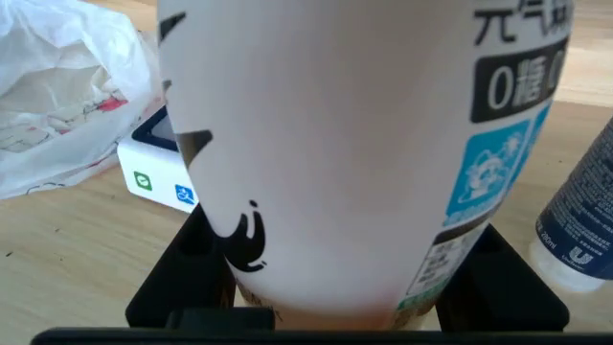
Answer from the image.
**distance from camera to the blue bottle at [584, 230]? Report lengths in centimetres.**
19.3 centimetres, roughly.

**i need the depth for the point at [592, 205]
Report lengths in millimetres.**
The camera is 186 millimetres from the point at [592, 205].

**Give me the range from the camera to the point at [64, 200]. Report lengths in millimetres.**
It's 291 millimetres away.

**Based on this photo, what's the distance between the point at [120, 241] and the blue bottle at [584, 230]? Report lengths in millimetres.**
They're about 331 millimetres apart.

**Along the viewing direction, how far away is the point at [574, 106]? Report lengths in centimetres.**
Its depth is about 43.6 centimetres.

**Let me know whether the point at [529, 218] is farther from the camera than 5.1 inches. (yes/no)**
yes

